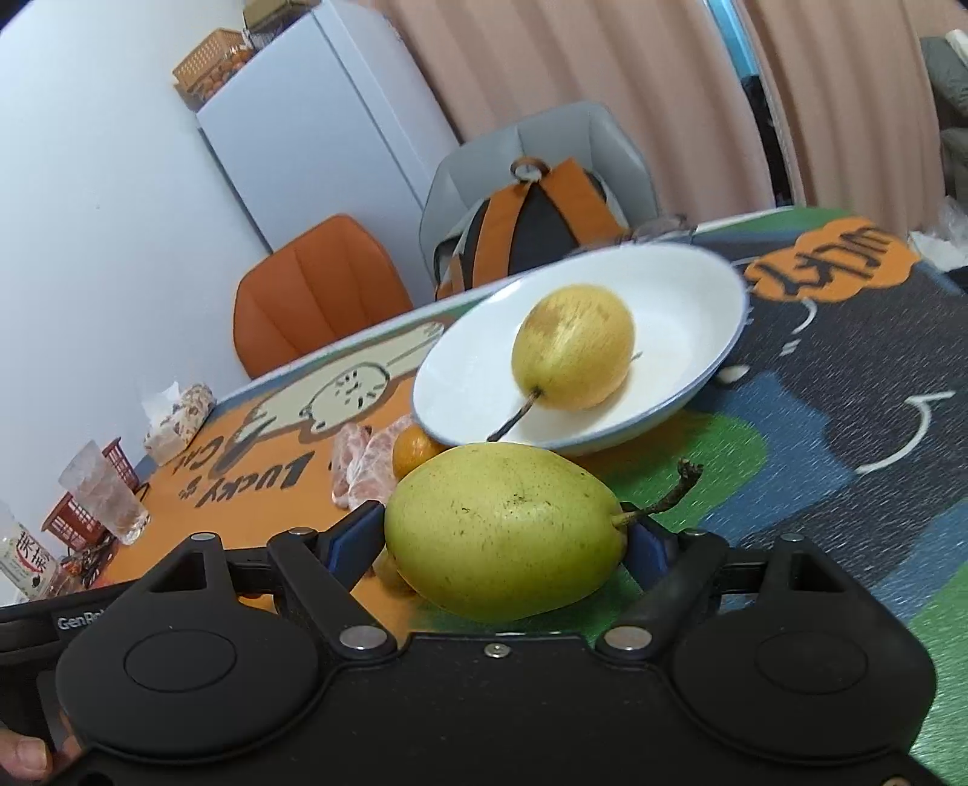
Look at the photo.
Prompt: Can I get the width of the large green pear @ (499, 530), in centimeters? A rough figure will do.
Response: 7 centimetres

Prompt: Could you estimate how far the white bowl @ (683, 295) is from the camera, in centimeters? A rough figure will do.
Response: 26 centimetres

